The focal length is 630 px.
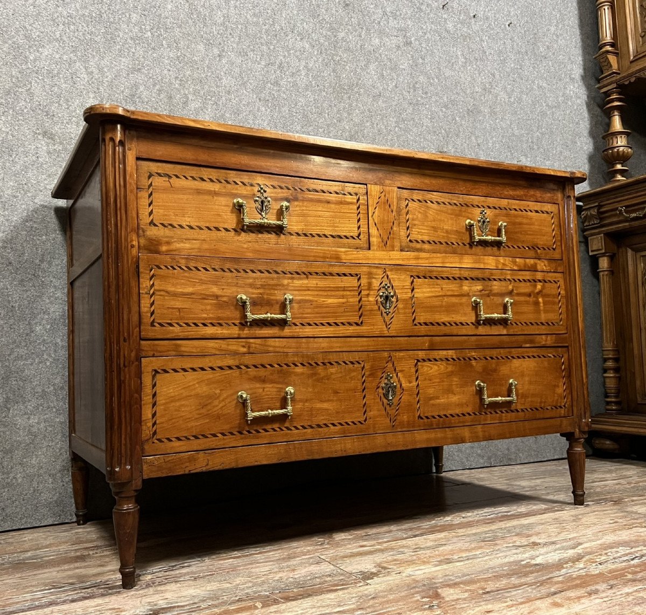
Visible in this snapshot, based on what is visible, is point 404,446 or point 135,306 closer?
point 135,306

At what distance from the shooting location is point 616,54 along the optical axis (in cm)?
247

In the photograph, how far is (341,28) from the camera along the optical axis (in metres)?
2.07

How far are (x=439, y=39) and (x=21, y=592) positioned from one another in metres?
2.07

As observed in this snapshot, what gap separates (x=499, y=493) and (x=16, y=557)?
1221mm

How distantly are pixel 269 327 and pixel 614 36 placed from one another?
205 cm

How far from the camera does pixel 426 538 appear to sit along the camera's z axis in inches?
53.2

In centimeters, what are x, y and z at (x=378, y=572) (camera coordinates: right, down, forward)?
(10, 48, 114)

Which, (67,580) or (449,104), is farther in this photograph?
(449,104)

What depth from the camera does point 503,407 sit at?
152 centimetres

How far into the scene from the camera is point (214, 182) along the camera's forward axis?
1250mm

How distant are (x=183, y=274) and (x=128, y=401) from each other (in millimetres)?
254

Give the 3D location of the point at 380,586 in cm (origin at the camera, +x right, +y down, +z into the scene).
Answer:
(10, 47, 107)

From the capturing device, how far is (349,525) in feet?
4.85

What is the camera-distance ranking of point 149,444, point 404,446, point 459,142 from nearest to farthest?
1. point 149,444
2. point 404,446
3. point 459,142

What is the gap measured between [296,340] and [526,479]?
1.06 m

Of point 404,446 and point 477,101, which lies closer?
point 404,446

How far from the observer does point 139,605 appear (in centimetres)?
103

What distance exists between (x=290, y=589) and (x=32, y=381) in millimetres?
903

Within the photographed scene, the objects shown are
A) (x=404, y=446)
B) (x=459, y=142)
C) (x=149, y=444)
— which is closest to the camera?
(x=149, y=444)

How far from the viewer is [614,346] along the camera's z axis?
2.33 m

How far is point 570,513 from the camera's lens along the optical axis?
1519 millimetres

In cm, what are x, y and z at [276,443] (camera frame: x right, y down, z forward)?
(-9, 27, 126)
